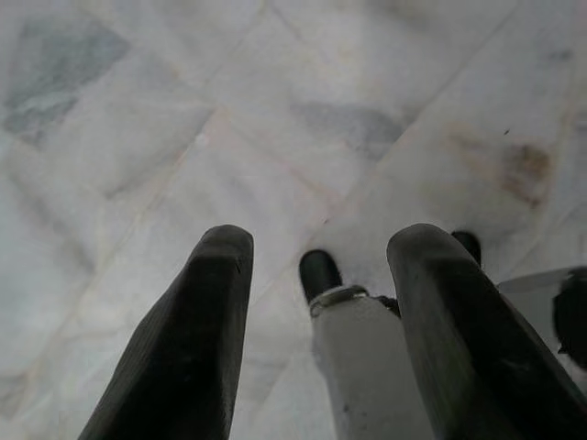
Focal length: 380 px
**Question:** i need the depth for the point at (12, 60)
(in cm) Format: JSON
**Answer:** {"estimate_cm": 62.3}

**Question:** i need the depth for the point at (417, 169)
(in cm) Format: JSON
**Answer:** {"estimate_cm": 63.8}

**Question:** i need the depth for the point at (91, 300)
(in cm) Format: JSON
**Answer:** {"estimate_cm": 65.2}

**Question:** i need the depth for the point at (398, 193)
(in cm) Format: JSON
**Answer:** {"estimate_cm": 64.1}

